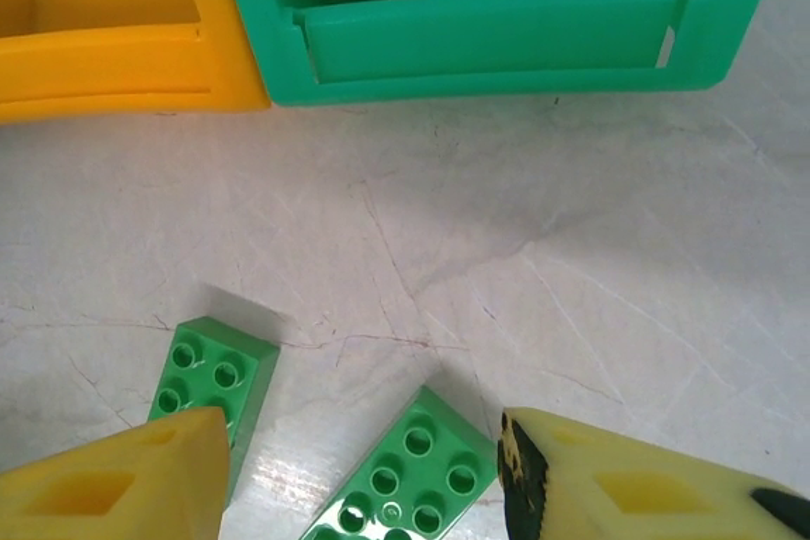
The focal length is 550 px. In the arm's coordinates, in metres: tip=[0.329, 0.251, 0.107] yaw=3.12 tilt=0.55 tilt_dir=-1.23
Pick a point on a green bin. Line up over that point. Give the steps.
Green bin: pixel (473, 37)
Spot straight below the gripper: (421, 349)
Gap right in the picture ≈ 0.020 m
Gap up in the picture ≈ 0.086 m
Picture right, in the arm's axes = (cos(yaw), sin(yaw)) = (cos(3.12), sin(3.12)) = (-1.000, 0.022)
Picture up, in the arm's axes = (-sin(yaw), cos(yaw)) = (-0.022, -1.000)
Move = gap right × picture right + gap up × picture up = 0.020 × (-1.000, 0.022) + 0.086 × (-0.022, -1.000) = (-0.022, -0.086) m
New position = tip + move = (0.329, 0.251) + (-0.022, -0.086) = (0.307, 0.165) m
Length of the move = √((-0.022)² + (-0.086)²) = 0.089 m
Lined up already (within 0.02 m)? 0.089 ≥ 0.02, so no
